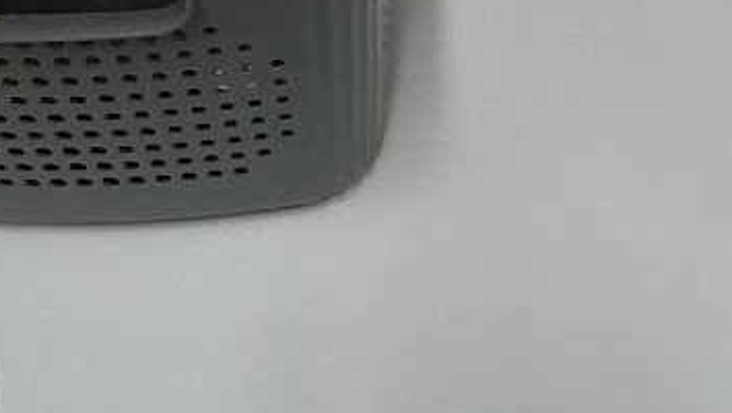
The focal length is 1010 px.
A card covers exactly one half of the image, left or right. Which half must it be if the part of the grey perforated basket @ (93, 104) is hidden?
Answer:
left
Stitching this image onto the left end of a panorama, would the grey perforated basket @ (93, 104) sit nearer the stitch line than the far edge?
Answer:
no
